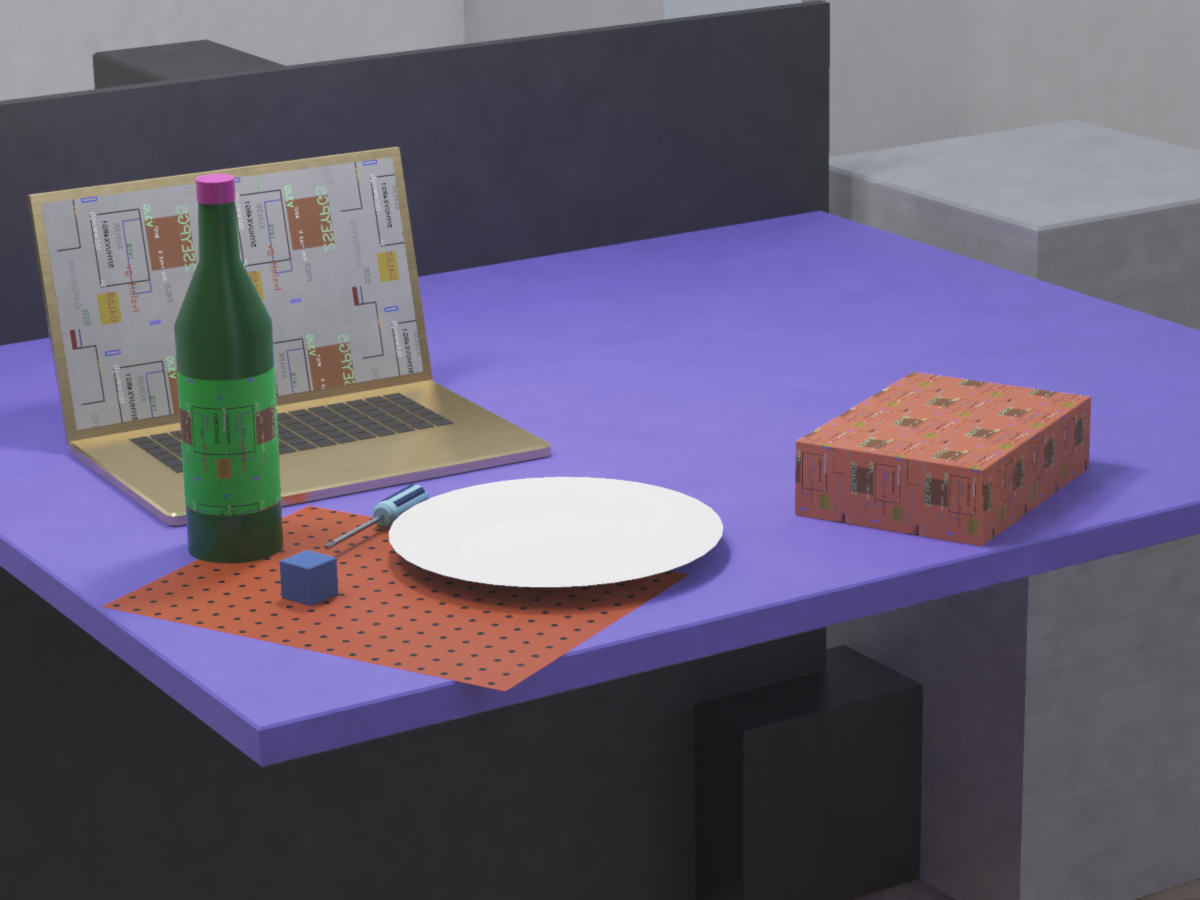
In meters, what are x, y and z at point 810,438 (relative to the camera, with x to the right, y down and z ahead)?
(0.171, -0.009, 2.460)

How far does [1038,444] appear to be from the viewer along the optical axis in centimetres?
246.8

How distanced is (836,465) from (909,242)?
0.956 meters

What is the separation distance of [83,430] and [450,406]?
12.94 inches

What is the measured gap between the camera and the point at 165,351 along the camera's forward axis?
106.40 inches

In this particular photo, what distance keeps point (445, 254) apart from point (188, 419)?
92.5 cm

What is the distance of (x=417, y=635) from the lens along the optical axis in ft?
7.317

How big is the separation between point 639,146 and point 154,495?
3.300 ft

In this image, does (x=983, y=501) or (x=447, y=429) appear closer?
(x=983, y=501)

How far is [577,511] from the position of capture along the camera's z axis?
2.475 m

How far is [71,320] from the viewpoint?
8.730 ft

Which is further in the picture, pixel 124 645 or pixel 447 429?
pixel 447 429

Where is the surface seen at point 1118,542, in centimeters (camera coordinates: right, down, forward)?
(42.0, 7.5, 245.5)

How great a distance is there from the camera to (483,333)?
3.024 meters

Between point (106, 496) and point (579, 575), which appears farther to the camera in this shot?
point (106, 496)

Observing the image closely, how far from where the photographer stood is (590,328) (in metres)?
3.035

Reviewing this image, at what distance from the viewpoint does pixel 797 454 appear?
245.7 cm
